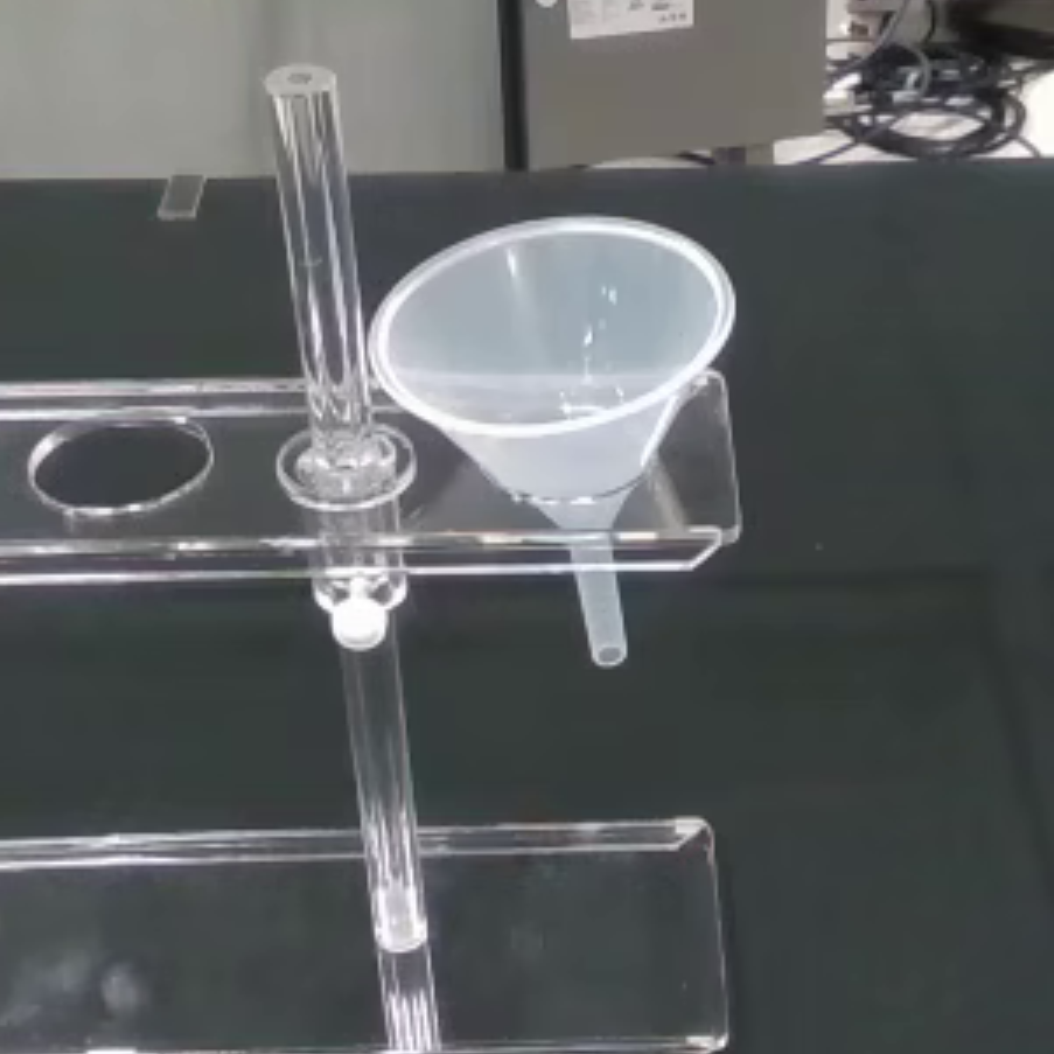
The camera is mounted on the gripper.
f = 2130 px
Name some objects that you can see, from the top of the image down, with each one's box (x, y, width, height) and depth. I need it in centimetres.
black cable: [802, 42, 227, 123], 236.4 cm
clear plastic funnel: [371, 217, 364, 448], 54.3 cm

